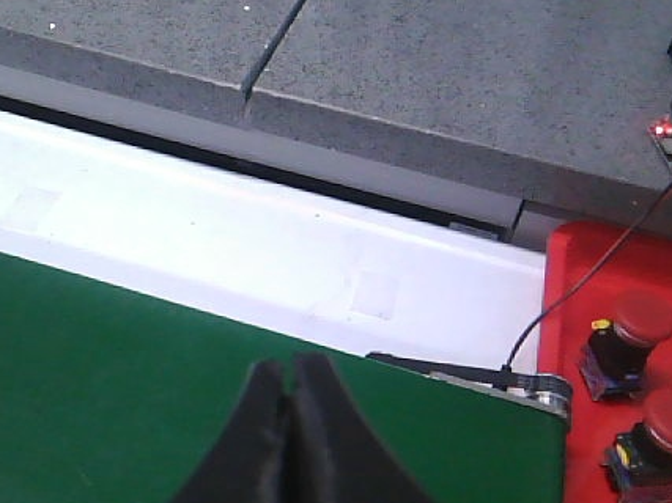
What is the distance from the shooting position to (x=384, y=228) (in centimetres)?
62.2

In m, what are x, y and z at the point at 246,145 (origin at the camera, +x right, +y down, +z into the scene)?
(-0.075, -0.089, 0.639)

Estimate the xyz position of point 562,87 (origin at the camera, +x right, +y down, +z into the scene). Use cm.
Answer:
(17.7, -12.9, 61.6)

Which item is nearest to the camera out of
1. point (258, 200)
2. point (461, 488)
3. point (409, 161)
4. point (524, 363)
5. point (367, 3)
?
point (461, 488)

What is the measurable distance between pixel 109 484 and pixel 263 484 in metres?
0.333

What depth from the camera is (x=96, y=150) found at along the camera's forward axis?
0.650 m

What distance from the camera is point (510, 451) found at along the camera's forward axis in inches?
16.55

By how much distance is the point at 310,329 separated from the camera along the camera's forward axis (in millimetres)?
547

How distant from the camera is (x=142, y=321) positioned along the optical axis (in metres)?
0.448

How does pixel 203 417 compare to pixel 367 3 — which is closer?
pixel 203 417

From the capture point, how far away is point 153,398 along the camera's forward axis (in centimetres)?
41.7

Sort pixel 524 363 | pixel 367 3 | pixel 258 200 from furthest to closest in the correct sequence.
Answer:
pixel 367 3, pixel 258 200, pixel 524 363

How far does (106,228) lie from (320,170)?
0.178 m

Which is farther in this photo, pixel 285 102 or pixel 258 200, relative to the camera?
pixel 258 200

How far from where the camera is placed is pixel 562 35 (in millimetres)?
670

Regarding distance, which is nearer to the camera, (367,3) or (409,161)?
(409,161)

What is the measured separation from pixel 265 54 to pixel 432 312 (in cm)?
23.9

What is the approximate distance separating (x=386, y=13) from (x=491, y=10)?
0.096m

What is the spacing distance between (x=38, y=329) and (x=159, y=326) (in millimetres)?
68

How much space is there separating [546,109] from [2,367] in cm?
41.9

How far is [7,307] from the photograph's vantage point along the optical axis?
1.459 ft

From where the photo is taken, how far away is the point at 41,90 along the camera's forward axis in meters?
0.644

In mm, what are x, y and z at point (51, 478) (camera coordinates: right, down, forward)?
(-140, 111, 382)
